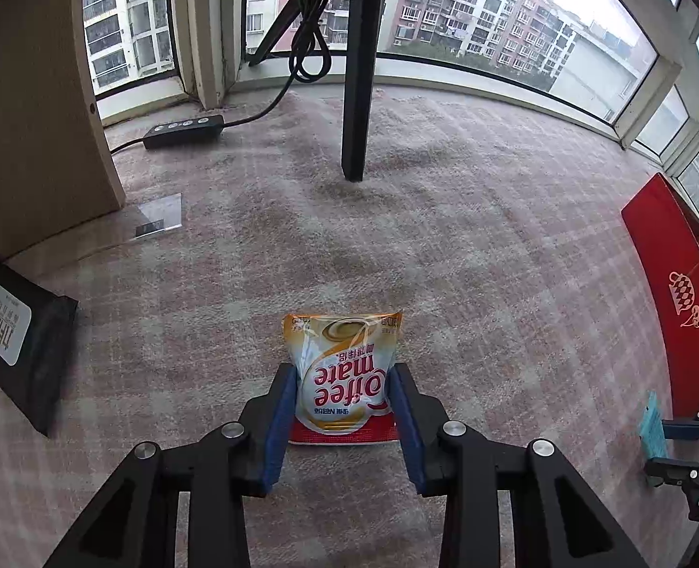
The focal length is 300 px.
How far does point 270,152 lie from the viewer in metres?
0.198

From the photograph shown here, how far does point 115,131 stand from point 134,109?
0.028 m

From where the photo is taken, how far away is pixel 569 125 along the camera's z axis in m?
0.390

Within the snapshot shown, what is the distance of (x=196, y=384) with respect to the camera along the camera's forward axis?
0.121 metres

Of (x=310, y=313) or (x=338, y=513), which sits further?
(x=310, y=313)

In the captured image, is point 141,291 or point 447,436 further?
point 141,291

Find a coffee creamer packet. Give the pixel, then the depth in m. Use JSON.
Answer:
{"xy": [342, 377], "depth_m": 0.118}

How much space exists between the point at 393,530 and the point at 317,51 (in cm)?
39.4

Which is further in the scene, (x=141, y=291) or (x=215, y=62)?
(x=215, y=62)

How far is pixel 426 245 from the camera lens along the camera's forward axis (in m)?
0.179

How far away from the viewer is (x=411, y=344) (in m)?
0.147

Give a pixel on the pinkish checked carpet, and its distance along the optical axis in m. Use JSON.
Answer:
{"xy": [448, 254], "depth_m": 0.179}

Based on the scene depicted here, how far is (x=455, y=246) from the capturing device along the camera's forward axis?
18.3cm

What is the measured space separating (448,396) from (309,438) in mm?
71

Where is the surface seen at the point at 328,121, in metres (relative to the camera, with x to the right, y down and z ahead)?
(-0.017, -0.135, 0.226)

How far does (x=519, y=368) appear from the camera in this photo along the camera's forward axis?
15.1 centimetres

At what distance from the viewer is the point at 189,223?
6.32 inches

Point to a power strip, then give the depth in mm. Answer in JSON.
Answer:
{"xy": [184, 131], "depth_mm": 183}

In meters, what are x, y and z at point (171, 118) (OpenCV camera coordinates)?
(-0.159, -0.151, 0.208)

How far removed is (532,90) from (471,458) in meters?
0.552

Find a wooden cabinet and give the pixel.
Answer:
[29, 106]

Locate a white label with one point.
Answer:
(19,343)

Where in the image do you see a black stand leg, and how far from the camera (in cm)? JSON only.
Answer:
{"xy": [357, 82], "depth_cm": 15.4}
